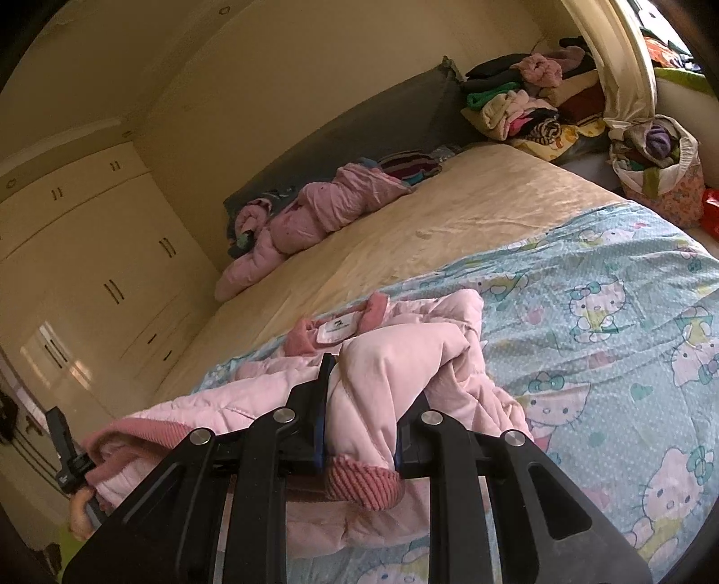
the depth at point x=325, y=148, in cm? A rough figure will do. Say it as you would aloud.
one hundred eighty-two centimetres
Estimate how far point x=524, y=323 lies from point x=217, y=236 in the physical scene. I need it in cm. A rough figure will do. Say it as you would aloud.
two hundred ninety centimetres
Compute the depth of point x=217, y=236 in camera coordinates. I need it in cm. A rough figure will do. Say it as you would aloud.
two hundred fifty-nine centimetres
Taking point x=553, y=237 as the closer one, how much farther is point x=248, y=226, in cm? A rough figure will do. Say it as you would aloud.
one hundred twenty-two centimetres
